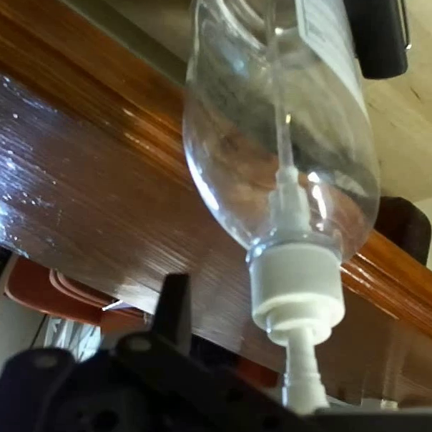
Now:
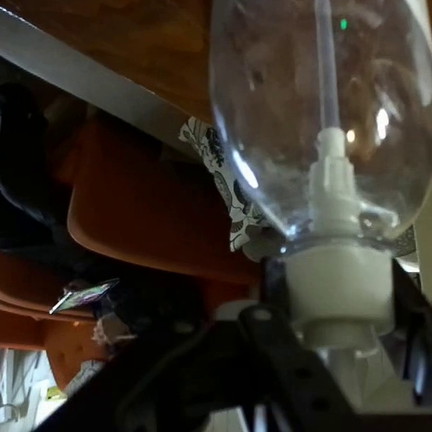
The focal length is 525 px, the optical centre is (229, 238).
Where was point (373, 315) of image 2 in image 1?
moved
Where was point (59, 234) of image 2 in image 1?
hidden
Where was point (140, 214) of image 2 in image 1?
hidden
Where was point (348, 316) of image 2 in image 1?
moved
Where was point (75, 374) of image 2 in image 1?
hidden
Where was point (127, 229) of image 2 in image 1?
hidden
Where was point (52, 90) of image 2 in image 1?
hidden
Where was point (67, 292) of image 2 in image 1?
hidden
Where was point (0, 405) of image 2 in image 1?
hidden
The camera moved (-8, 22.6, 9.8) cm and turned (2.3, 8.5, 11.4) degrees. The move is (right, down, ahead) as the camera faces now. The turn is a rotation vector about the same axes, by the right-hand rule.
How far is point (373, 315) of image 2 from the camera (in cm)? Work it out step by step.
Same point in image 1: it moved, so can't triangulate
Estimated depth ≈ 13.9 cm
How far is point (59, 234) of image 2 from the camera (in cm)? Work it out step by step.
Same point in image 1: hidden, so can't triangulate
Estimated depth ≈ 173.9 cm
